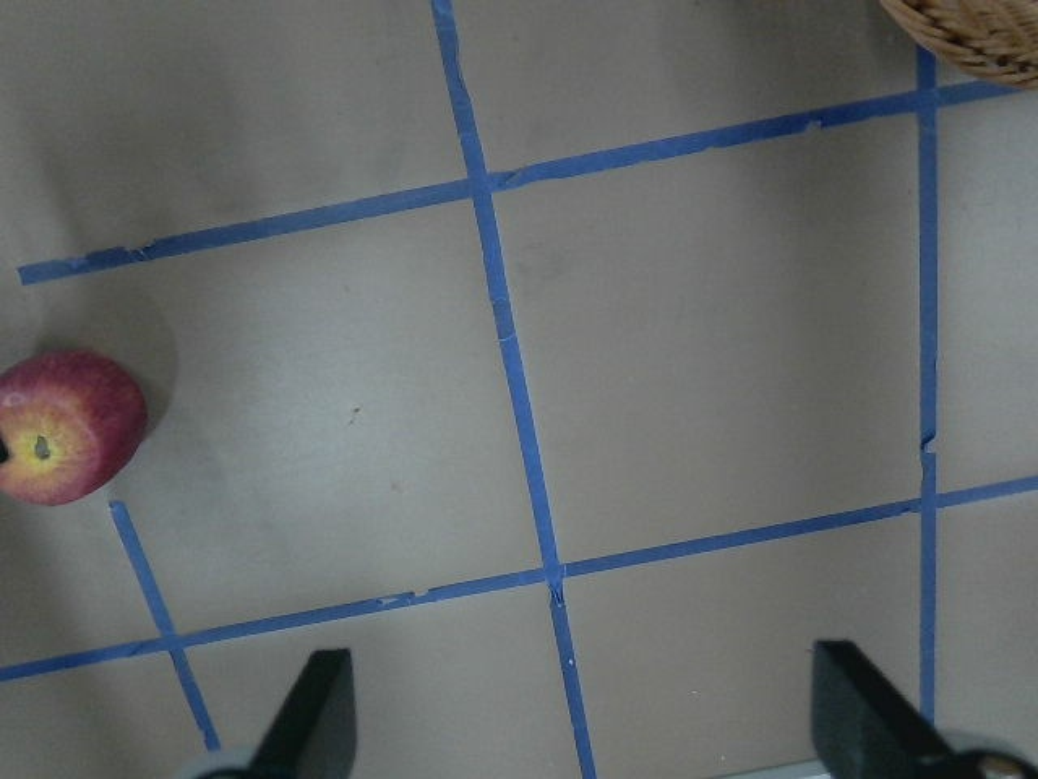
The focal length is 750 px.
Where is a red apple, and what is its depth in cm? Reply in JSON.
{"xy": [73, 414], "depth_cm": 36.3}
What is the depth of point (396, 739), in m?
0.51
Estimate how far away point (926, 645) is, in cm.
50.3
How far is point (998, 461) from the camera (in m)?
0.46
